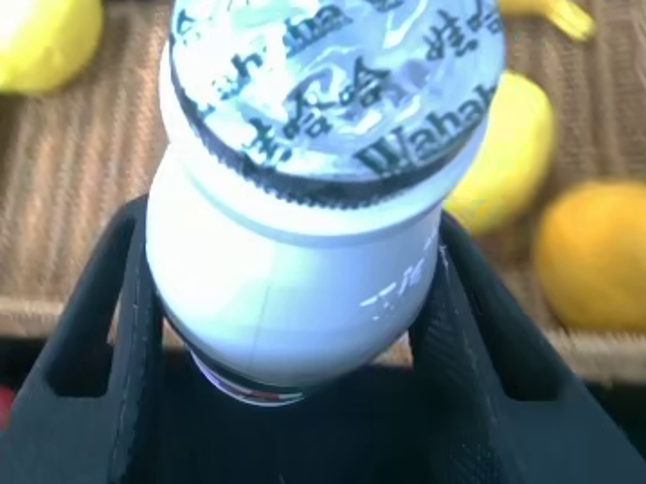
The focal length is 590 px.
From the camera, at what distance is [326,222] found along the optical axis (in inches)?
2.41

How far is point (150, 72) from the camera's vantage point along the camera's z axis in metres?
0.343

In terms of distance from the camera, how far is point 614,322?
10.38 inches

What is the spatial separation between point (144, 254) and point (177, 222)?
0.018 m

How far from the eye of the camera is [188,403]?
0.932 feet

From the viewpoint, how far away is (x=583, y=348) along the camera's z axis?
0.785 ft

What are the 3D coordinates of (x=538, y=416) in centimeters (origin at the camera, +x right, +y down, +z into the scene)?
(2.7, 2.2, 8.0)

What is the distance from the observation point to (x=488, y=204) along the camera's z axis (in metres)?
0.277

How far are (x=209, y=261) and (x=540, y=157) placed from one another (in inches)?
9.18

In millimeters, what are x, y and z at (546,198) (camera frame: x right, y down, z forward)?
(116, -23, 328)

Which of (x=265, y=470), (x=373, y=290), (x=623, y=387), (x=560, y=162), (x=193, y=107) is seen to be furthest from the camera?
(x=560, y=162)

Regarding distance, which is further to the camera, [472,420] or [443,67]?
[472,420]

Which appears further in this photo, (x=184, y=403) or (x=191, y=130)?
(x=184, y=403)

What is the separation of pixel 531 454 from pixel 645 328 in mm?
216

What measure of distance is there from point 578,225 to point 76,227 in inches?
9.78

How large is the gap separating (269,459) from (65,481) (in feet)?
0.742

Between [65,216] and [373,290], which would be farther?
[65,216]

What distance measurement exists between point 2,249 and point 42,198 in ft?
0.117

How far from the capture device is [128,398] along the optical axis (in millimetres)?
74

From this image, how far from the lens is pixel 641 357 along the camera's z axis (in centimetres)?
24.0

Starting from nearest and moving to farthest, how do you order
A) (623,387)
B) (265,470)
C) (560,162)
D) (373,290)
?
1. (373,290)
2. (265,470)
3. (623,387)
4. (560,162)

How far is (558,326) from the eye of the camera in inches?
11.87

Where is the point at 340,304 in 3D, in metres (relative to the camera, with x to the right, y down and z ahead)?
(0.002, 0.009, 0.081)
